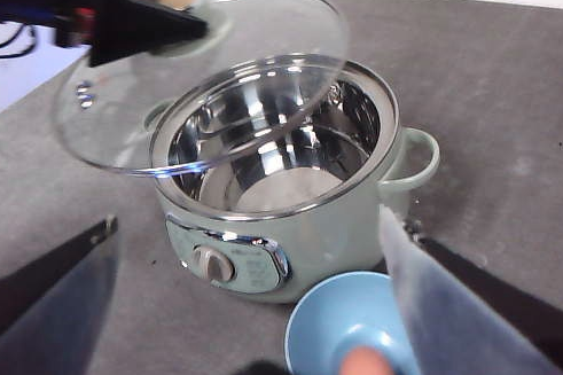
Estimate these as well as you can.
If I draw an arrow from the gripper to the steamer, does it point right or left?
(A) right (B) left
(A)

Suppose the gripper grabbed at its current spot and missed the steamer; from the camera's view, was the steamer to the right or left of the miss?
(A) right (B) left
(A)

